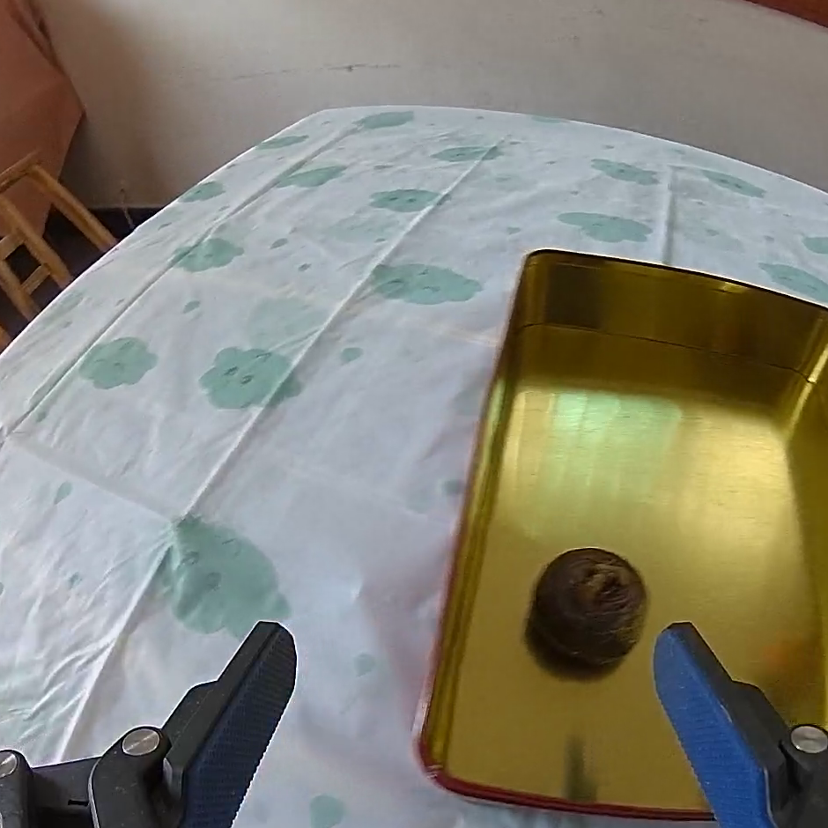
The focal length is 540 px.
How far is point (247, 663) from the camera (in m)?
0.090
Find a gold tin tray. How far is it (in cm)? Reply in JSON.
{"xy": [700, 428], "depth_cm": 24.5}
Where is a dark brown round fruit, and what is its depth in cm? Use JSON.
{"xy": [588, 599], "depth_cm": 16.7}
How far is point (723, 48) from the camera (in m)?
0.653
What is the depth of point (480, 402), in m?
0.253
